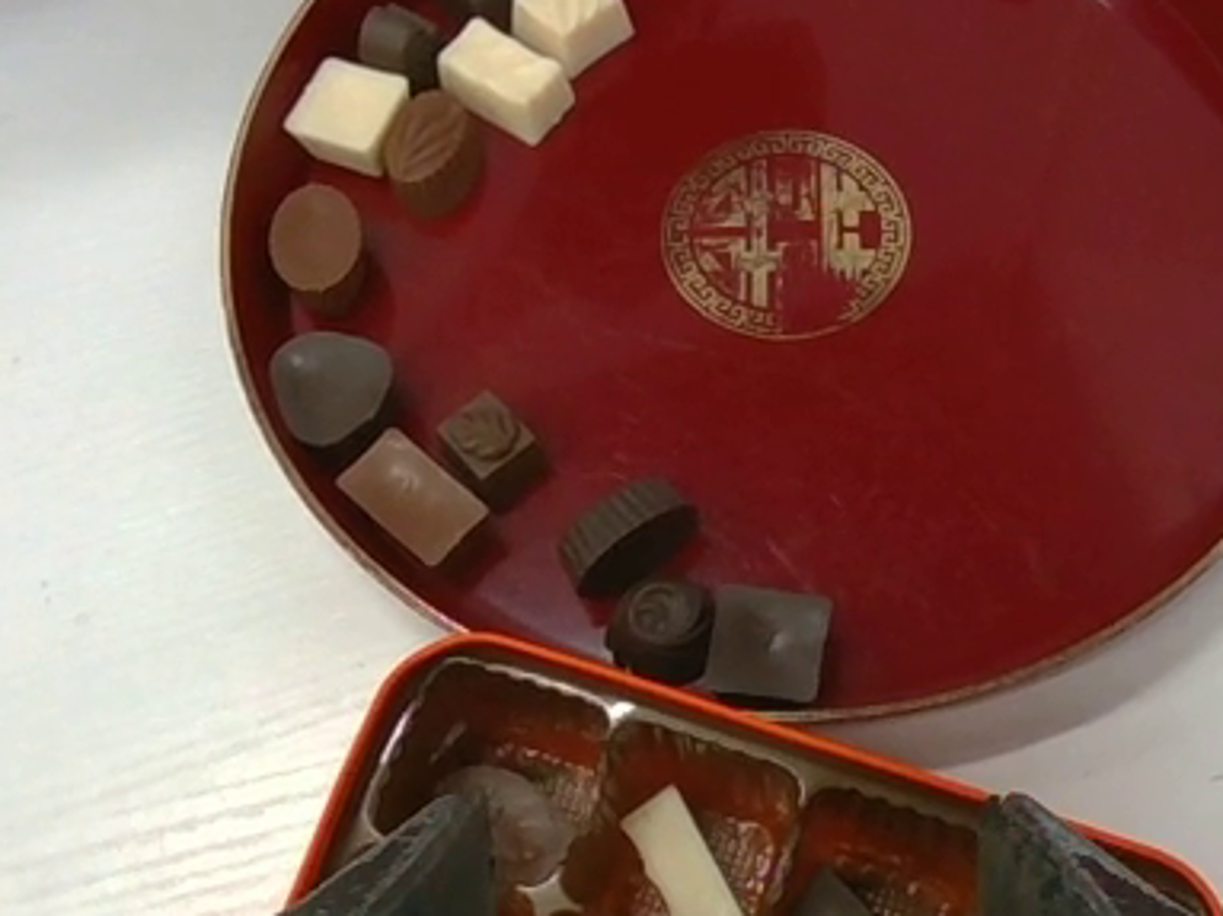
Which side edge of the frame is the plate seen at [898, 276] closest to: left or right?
Right.

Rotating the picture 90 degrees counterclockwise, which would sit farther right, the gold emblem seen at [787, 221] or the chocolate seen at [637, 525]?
The chocolate.

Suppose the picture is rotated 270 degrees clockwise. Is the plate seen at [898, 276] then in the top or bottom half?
Top.

